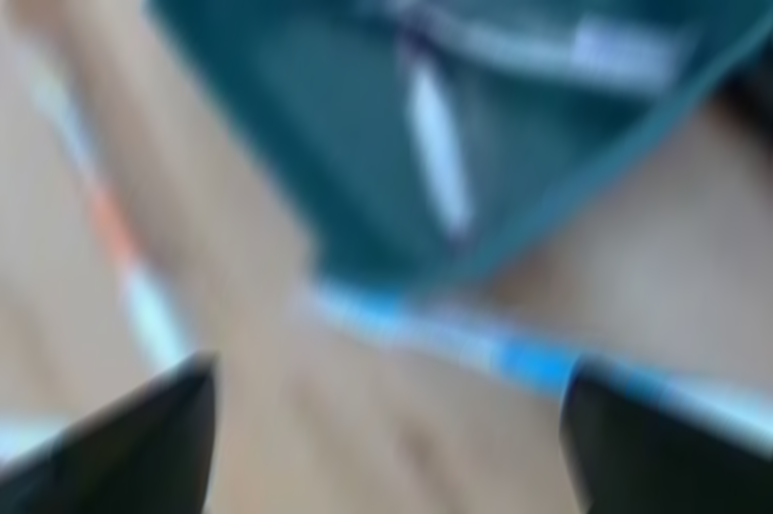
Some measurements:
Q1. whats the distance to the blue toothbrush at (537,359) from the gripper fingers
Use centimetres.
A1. 12.9

